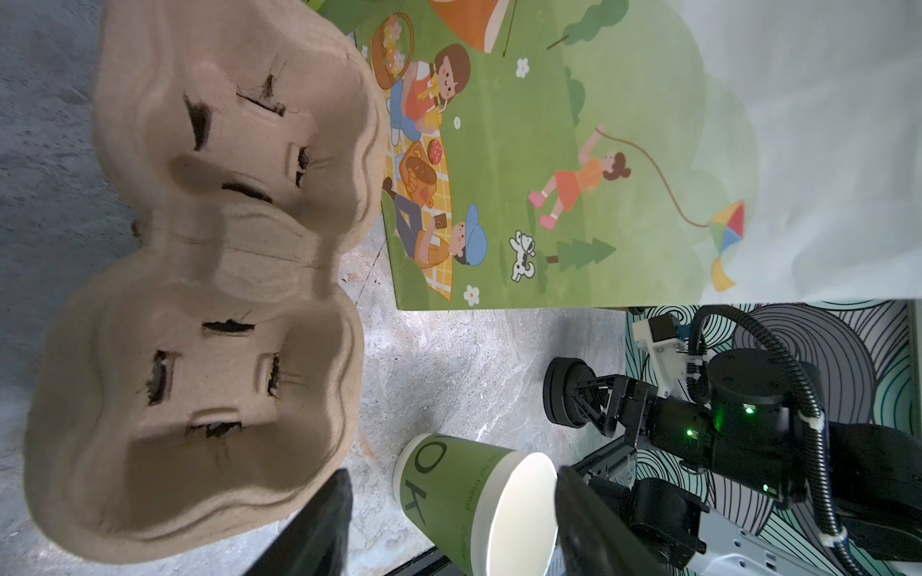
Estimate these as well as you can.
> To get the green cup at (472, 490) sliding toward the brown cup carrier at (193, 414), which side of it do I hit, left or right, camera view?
Right.
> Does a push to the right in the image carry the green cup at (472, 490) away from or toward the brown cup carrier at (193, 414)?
Away from.
